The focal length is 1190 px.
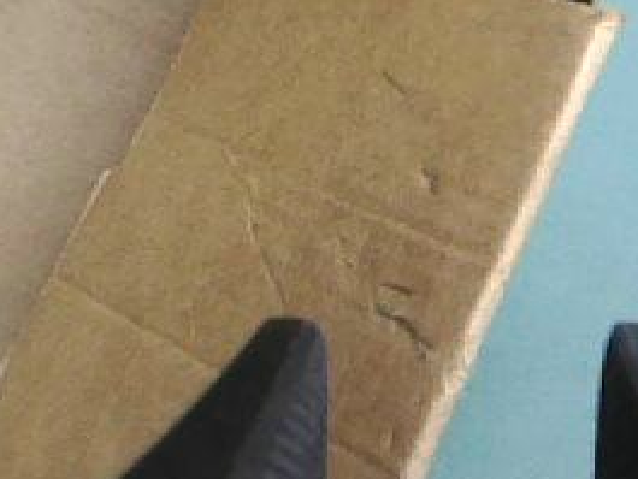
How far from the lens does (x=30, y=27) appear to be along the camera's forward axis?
29.2 cm

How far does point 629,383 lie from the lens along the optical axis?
4.11 inches

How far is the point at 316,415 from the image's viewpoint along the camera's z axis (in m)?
0.115

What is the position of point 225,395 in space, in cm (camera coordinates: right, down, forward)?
(-0.8, 1.3, 10.4)

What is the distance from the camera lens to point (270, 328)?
11.8cm

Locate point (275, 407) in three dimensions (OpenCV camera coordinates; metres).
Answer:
(-0.003, 0.014, 0.100)

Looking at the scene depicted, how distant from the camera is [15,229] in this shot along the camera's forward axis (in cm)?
29.4

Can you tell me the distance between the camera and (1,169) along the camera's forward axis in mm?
293

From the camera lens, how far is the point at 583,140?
11.70 inches

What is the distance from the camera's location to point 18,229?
0.294 metres

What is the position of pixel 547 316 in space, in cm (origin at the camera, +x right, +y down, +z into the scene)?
(5.7, 1.9, 29.8)

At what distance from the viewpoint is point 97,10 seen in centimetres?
29.3
